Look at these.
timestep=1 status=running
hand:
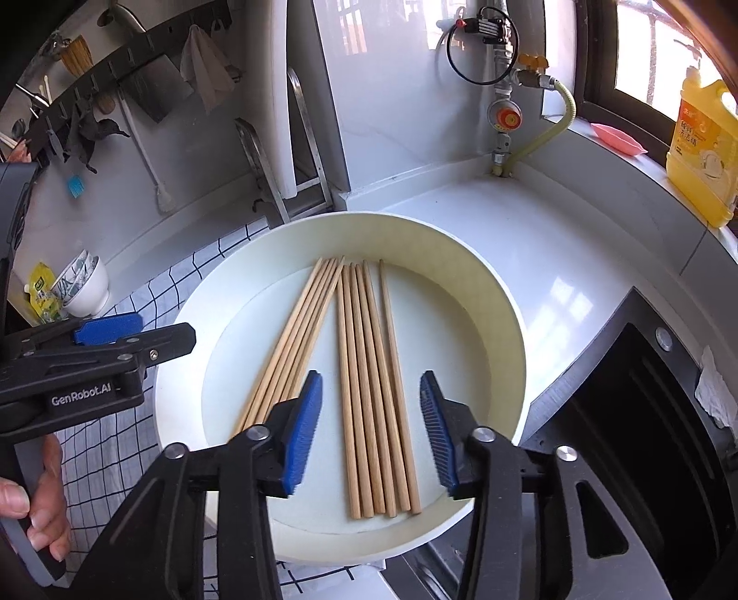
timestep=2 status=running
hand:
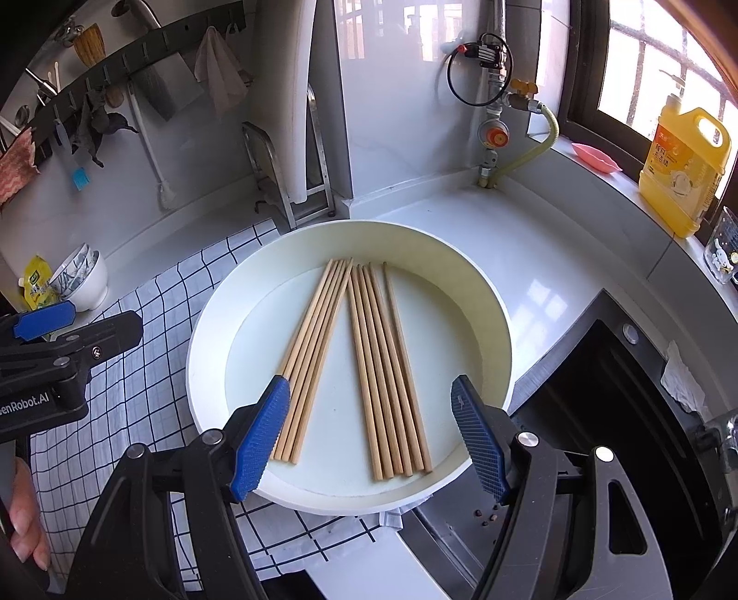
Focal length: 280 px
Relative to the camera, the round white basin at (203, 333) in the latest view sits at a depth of 241 millimetres.
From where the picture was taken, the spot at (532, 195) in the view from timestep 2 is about 434 millimetres away.
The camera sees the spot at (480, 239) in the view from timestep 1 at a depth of 343 millimetres.
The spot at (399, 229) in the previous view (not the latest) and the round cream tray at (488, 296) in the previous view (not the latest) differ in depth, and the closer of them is the round cream tray at (488, 296) in the previous view (not the latest).
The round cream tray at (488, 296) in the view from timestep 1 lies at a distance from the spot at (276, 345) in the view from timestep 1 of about 187 millimetres.
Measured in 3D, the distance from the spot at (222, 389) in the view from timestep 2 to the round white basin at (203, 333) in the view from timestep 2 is 59 millimetres.
